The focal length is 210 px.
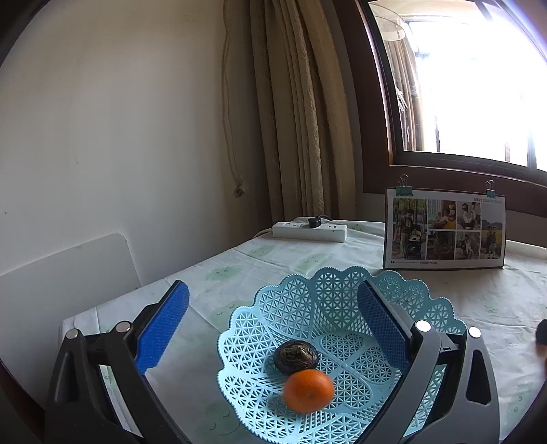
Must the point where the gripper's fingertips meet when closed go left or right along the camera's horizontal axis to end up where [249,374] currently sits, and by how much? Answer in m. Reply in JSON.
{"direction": "left", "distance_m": 0.018}

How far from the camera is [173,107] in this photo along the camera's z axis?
57.8 cm

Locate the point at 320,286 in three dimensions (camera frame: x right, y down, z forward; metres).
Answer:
(0.058, 0.075, 0.238)

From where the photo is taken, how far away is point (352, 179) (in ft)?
2.441

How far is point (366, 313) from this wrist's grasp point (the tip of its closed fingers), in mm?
63

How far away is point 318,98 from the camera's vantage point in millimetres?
672

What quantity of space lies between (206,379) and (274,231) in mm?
407

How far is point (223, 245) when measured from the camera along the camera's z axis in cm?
79.8

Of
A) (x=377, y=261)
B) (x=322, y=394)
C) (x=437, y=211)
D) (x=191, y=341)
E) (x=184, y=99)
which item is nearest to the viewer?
(x=322, y=394)

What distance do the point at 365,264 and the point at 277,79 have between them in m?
0.773

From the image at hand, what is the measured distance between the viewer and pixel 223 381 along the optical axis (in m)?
0.111

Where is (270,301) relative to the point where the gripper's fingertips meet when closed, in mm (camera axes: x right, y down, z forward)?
(0, 49, 86)

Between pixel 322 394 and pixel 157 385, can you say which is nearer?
pixel 322 394

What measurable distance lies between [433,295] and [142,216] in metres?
0.730

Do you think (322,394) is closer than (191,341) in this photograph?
Yes

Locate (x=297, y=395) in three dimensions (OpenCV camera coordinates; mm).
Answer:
(19, 126, 115)

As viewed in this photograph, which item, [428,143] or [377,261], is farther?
[428,143]

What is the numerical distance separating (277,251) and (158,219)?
0.412 meters

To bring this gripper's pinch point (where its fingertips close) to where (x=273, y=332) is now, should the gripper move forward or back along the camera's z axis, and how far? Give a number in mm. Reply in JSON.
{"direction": "forward", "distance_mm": 67}

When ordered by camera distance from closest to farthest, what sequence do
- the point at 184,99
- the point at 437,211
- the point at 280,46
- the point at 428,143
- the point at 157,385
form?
the point at 157,385 < the point at 437,211 < the point at 184,99 < the point at 280,46 < the point at 428,143

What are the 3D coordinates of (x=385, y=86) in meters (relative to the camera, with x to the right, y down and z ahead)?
(0.486, -0.587, 0.655)

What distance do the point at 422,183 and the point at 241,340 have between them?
781 millimetres

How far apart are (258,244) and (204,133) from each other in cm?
46.8

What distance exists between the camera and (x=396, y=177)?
2.253 ft

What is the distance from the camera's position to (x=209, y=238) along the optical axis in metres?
0.753

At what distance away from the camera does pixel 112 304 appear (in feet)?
0.868

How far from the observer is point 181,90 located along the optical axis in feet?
1.900
